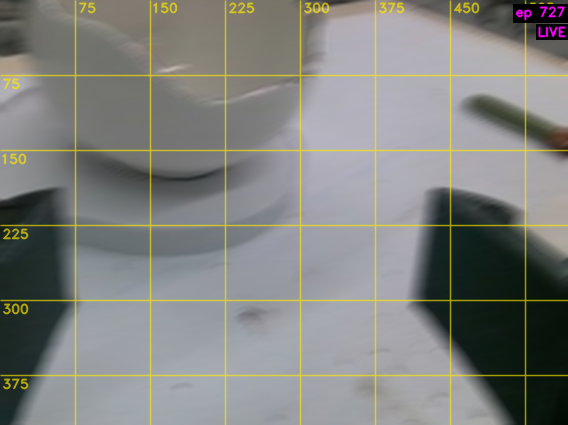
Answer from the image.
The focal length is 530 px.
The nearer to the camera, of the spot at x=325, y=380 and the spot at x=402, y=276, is the spot at x=325, y=380.
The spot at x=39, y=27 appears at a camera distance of 0.198 meters.
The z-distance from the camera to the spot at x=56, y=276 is 0.092 meters.
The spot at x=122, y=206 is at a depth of 0.229 meters.
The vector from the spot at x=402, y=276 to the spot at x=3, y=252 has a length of 0.206 meters.
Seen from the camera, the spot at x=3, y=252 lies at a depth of 0.072 meters.
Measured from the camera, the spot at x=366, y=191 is 0.306 meters away.
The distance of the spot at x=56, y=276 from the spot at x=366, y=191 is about 0.233 meters.
